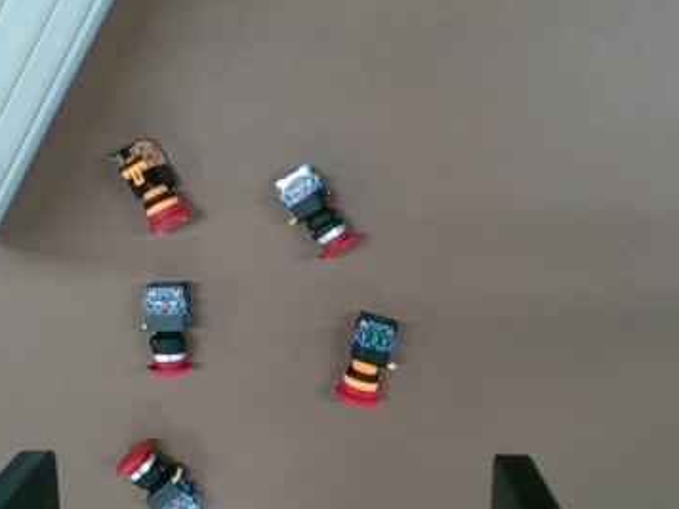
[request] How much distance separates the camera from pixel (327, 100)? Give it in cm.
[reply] 62.9 cm.
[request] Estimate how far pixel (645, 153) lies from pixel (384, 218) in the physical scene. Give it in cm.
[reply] 23.1 cm.
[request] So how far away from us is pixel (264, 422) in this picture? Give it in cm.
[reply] 67.4 cm.
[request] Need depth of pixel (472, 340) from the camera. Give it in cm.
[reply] 66.2 cm.
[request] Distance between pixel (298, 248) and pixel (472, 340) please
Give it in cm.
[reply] 17.4 cm.
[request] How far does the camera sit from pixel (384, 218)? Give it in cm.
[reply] 64.5 cm.
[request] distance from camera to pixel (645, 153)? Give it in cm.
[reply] 63.7 cm.
